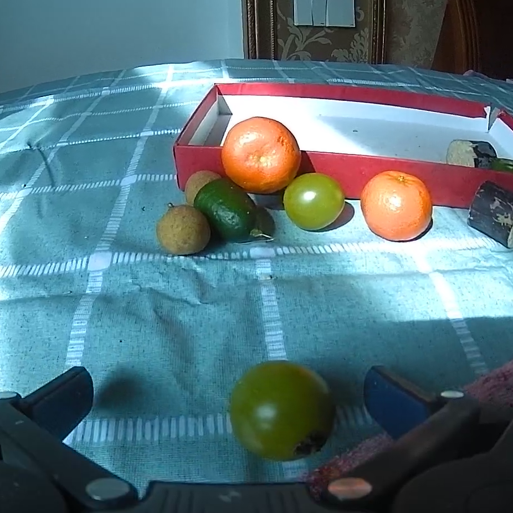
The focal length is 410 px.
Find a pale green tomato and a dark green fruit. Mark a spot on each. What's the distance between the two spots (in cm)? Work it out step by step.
Pale green tomato: at (314, 200), depth: about 22.7 cm
Dark green fruit: at (225, 203), depth: about 22.2 cm
Gap across the image: about 5.0 cm
Depth gap = 22.7 - 22.2 = 0.5 cm
Straight-line distance = sqrt(gap across the image^2 + depth gap^2) = sqrt(5.0^2 + 0.5^2) = 5.0 cm
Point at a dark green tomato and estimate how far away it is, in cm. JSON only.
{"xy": [281, 410], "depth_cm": 11.6}
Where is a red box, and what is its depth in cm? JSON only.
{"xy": [352, 163], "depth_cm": 24.8}
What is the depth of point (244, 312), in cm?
18.9
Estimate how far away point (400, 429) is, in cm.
10.9
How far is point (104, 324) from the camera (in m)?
0.183
